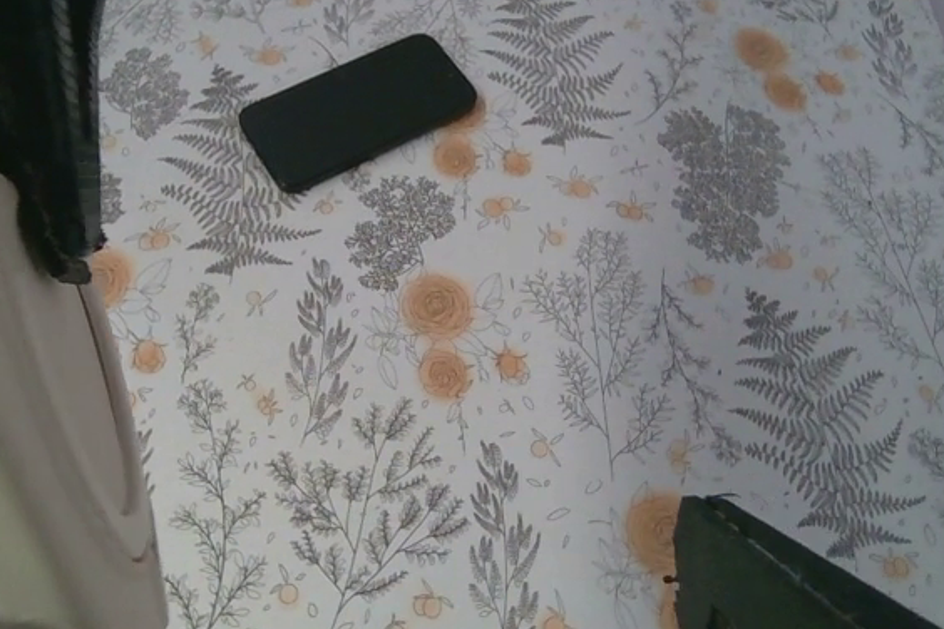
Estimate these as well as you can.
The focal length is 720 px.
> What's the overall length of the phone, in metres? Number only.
0.146
